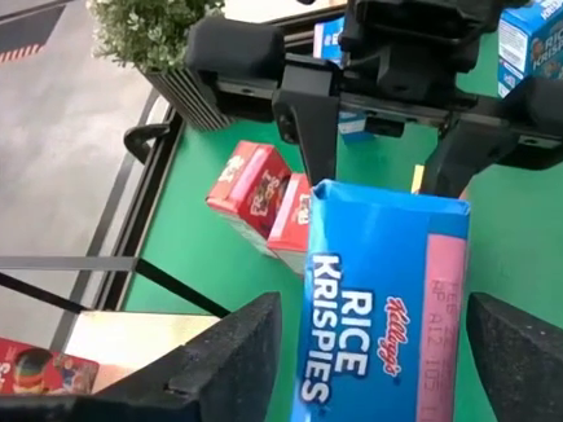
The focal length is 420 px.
How far to the left or right of where the gripper is pointing is the small blue cardboard cereal box at pixel <542, 27>, in cm?
Answer: Roughly 16.5 cm right.
How far above or below the gripper's pointing line is the small blue cardboard cereal box at pixel <542, 27> in the wrist camera image, in cm?
Answer: Just 10.2 cm up.
Moving forward 75 cm along where it's aimed, does the hand stay short of the small blue cardboard cereal box at pixel <542, 27>?
Answer: No.
